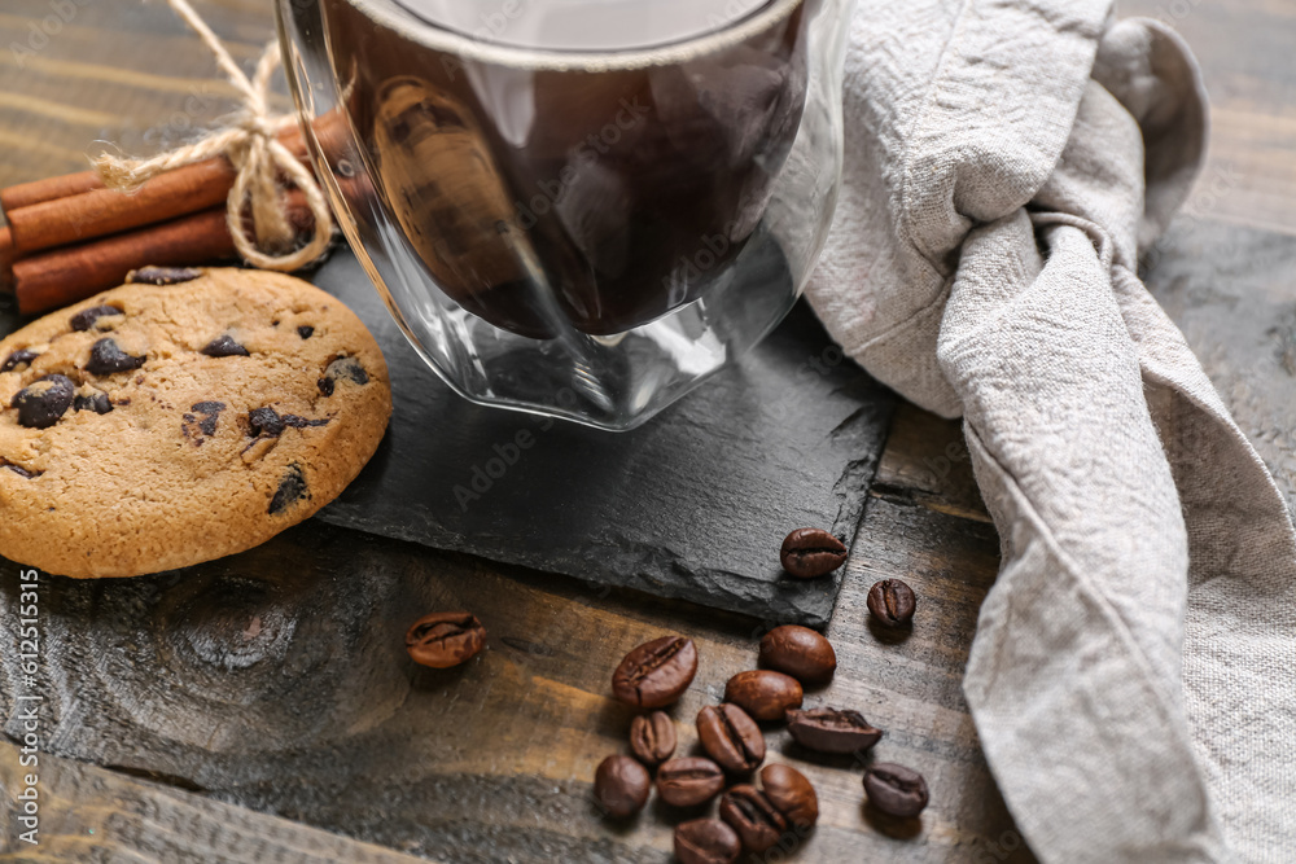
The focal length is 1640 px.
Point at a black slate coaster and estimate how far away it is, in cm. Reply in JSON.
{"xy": [639, 478], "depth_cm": 23.1}
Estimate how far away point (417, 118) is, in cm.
19.7
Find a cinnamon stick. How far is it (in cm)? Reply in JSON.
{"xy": [132, 254], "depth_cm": 25.6}
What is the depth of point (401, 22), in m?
0.188
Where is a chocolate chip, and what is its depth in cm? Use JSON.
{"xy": [277, 421], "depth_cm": 22.7}
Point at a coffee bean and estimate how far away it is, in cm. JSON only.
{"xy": [832, 731], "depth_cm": 20.1}
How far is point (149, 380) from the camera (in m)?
0.231
